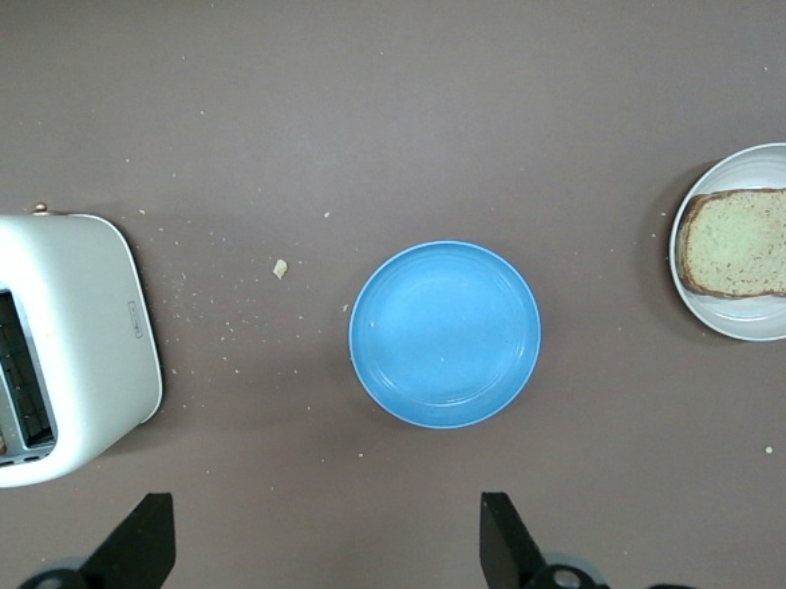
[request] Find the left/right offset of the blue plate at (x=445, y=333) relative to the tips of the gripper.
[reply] Right 9.9 cm
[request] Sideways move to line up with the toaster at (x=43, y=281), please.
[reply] Left 23.7 cm
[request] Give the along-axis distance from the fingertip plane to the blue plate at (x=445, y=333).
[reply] Approx. 39.2 cm
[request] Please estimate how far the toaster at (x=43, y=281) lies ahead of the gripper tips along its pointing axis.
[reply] Approx. 24.1 cm
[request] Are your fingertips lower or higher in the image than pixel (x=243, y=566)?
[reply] Higher
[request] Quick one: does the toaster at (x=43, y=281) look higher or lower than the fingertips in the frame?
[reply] Higher
